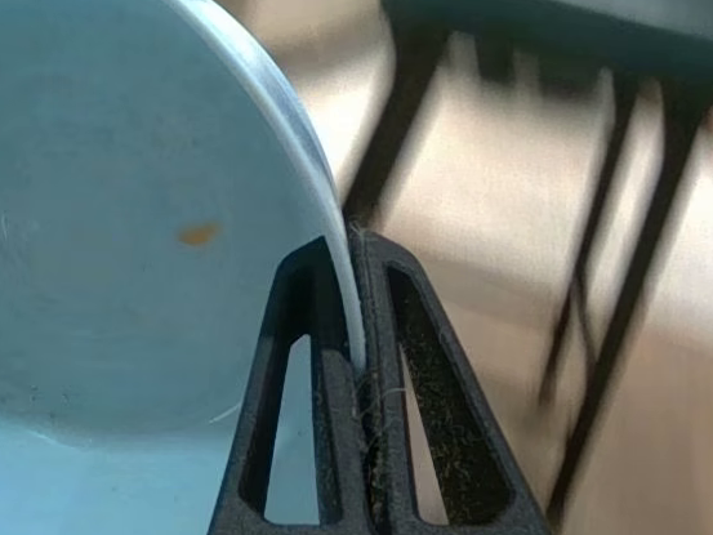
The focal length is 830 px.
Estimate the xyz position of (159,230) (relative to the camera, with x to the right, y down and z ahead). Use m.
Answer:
(-0.039, -0.007, 0.161)

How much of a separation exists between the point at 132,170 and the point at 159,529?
0.232 ft

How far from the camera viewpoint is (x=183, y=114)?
0.481ft

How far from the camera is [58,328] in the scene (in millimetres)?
171

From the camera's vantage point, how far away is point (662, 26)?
83.5cm

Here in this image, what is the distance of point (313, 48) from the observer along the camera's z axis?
267.0 cm

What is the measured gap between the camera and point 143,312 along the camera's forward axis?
16.9 cm

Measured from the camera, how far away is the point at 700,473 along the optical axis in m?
1.35

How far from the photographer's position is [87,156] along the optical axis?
15.4cm

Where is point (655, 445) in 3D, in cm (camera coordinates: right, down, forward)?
(48.7, 29.5, 139.9)

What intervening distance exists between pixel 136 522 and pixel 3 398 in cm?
4.2

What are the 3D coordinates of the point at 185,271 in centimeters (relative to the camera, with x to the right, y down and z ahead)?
(-3.5, 0.1, 16.4)

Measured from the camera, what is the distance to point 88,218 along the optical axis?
0.16 meters

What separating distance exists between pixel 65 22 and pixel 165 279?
5.3cm

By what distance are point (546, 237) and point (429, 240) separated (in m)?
0.36

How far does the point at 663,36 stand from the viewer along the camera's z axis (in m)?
0.84

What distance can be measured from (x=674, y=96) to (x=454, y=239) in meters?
1.13

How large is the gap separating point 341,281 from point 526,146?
280.2 cm
